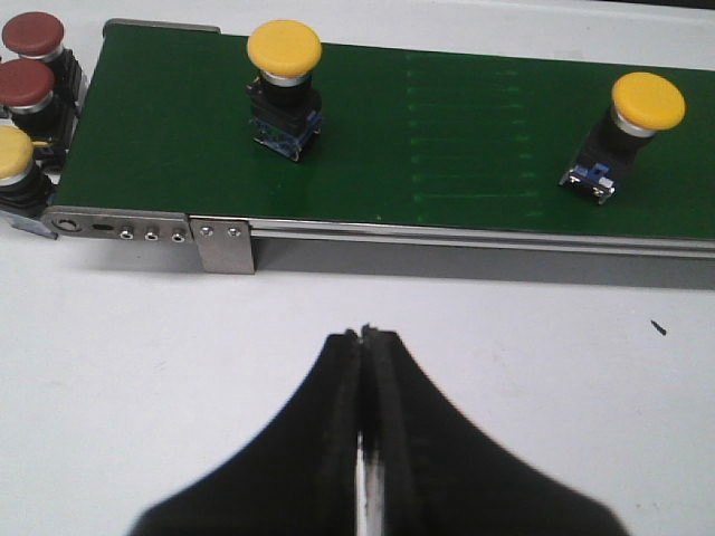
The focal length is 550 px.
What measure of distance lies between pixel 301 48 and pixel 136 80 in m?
0.13

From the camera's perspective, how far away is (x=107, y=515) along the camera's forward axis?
0.987ft

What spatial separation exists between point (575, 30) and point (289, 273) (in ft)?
1.24

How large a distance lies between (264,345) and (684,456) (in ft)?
0.90

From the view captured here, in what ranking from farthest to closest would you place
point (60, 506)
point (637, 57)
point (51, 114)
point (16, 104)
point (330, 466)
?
1. point (637, 57)
2. point (51, 114)
3. point (16, 104)
4. point (60, 506)
5. point (330, 466)

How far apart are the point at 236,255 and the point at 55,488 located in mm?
163

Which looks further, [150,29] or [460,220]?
[150,29]

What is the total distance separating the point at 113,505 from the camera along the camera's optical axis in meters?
0.30

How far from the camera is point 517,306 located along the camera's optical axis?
0.39 m

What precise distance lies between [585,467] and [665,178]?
0.19 meters

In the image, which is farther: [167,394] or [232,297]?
[232,297]

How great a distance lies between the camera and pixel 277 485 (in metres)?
0.06

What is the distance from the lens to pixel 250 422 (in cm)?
33.2

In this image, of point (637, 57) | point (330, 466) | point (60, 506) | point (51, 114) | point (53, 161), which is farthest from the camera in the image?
point (637, 57)

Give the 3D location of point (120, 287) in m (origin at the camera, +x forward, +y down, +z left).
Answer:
(0.365, 0.029, 0.158)

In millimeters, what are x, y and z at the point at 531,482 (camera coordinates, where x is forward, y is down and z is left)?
(64, 28, -20)

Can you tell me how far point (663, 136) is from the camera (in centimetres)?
38.3

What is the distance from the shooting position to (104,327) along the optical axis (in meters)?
0.35

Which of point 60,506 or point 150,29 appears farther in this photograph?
point 150,29

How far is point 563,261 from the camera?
0.41 meters

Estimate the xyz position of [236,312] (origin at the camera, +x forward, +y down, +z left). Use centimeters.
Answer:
(36.5, 4.6, 8.1)

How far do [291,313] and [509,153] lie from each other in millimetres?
180

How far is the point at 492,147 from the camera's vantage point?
36.3 centimetres
